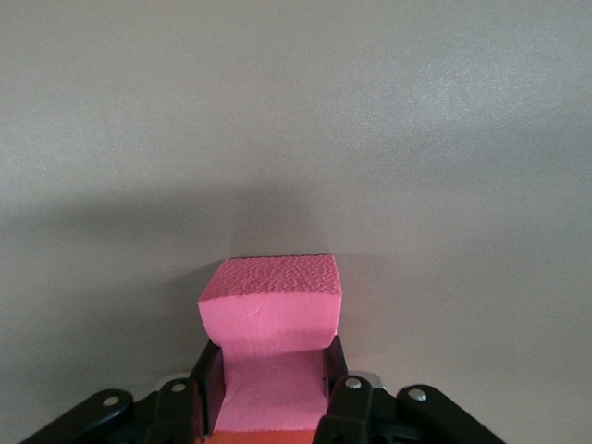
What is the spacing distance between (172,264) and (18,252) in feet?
0.291

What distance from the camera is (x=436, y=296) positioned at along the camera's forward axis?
0.202 m

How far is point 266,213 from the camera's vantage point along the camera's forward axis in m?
0.194

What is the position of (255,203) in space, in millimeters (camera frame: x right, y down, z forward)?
(-23, -11, 194)

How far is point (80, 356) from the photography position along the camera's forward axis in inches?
8.31

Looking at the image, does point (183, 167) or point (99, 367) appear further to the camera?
point (99, 367)

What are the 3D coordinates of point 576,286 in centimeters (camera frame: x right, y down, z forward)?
(15.7, 3.5, 19.9)

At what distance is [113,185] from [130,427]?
13.1 cm

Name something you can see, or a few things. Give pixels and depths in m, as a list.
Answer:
- pink block (270, 315): 0.138 m

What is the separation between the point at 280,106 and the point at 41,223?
0.484ft

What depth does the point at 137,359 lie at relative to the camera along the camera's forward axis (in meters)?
0.210

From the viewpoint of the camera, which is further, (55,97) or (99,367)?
(99,367)

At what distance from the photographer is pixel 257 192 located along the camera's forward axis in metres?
0.193

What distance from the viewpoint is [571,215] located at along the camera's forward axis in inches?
7.57

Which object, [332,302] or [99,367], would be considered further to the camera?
[99,367]

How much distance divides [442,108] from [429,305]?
0.108m

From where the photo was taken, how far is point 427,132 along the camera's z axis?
18.6 centimetres

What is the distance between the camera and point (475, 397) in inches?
8.37
